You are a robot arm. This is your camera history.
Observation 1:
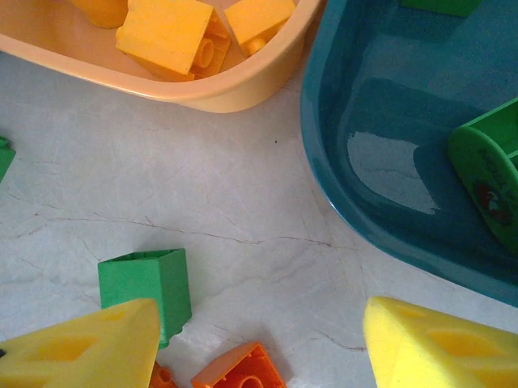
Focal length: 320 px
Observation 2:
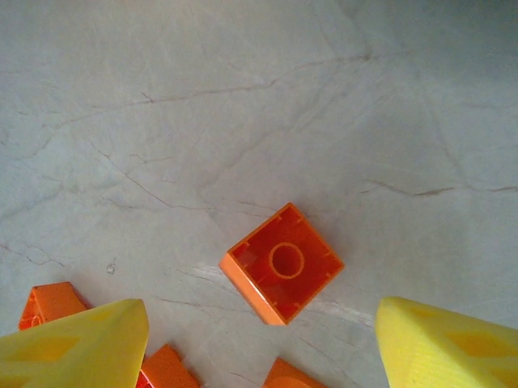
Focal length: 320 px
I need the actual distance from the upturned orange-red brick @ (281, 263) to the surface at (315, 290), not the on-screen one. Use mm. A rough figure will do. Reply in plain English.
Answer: Looks like 15 millimetres.
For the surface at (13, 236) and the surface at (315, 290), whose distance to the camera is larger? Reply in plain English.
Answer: The surface at (13, 236) is farther.
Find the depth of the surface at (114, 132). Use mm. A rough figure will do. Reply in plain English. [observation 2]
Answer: The surface at (114, 132) sits about 160 millimetres away.
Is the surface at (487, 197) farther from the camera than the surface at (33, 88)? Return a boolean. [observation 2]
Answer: False
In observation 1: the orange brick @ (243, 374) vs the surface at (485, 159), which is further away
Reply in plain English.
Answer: The orange brick @ (243, 374) is deeper.
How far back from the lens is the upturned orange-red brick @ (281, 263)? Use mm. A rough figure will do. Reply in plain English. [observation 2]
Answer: Roughly 117 millimetres.
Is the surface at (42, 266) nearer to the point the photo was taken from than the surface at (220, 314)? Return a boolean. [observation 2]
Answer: False
